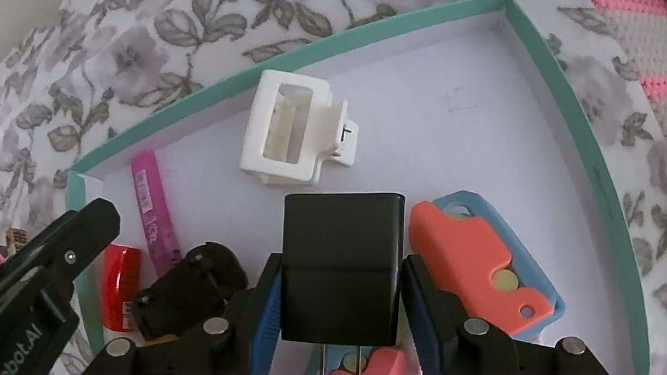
<question>To slide the tray @ x=458, y=95 away from the centre of the photo, which side of it should I push, right or left?</question>
<answer>left</answer>
<question>To slip past the tray @ x=458, y=95 without contact, should the gripper travel along the right or left part of the frame?</question>
<answer>left</answer>
